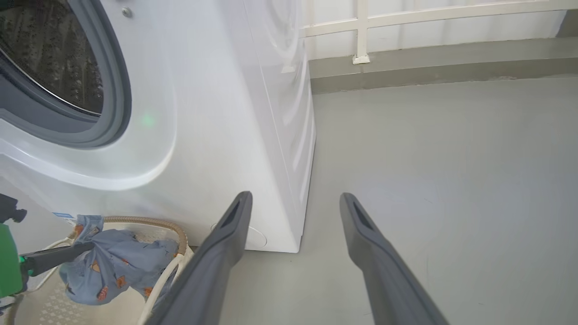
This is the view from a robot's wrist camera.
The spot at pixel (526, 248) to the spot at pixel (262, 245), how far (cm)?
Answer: 48.3
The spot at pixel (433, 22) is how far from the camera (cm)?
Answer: 85.2
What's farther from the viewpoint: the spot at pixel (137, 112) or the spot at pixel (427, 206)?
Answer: spot at pixel (427, 206)
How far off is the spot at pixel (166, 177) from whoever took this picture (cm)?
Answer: 31.6
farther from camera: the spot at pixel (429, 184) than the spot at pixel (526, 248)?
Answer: yes
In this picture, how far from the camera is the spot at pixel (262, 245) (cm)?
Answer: 42.4
